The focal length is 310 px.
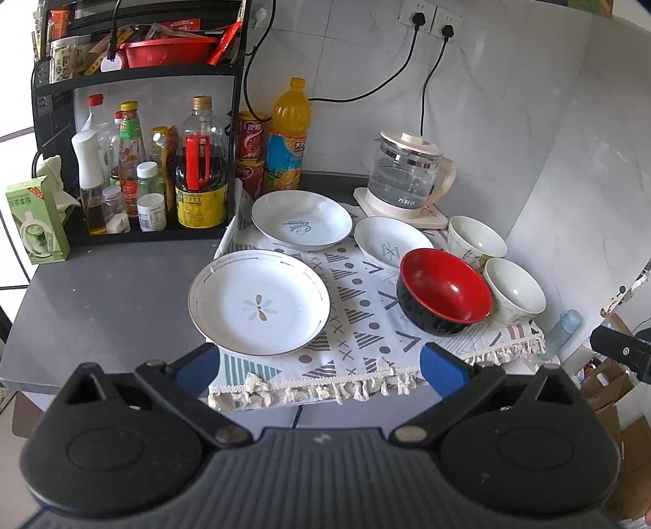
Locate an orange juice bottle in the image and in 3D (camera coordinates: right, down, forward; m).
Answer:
(288, 138), at (-0.075, -0.259, 0.590)

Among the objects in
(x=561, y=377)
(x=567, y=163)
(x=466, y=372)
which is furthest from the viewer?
(x=567, y=163)

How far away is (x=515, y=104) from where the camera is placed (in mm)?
755

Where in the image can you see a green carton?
(35,220)

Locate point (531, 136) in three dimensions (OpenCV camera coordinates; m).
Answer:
(0.750, -0.467, 0.859)

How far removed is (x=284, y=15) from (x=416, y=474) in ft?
2.323

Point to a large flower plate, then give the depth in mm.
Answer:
[259,302], 453 mm

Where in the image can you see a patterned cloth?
(349, 311)

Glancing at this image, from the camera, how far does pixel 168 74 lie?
0.358 metres

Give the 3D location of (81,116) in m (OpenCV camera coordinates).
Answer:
(-0.534, -0.331, 0.453)

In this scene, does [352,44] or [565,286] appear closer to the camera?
[352,44]

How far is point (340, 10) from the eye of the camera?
492 millimetres

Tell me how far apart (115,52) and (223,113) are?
0.949 feet

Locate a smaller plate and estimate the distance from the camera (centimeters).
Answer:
[387,241], 65.2 centimeters

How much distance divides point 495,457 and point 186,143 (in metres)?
0.520

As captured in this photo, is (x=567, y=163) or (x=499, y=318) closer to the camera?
(x=499, y=318)

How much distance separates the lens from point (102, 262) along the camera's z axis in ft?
1.470

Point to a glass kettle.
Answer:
(407, 175)

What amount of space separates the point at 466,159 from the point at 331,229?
1.816ft

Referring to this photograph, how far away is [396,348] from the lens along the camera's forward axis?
44.4cm

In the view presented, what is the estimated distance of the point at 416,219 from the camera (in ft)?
2.357

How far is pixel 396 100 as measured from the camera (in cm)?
67.9

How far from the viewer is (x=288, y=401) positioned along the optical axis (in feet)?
1.190
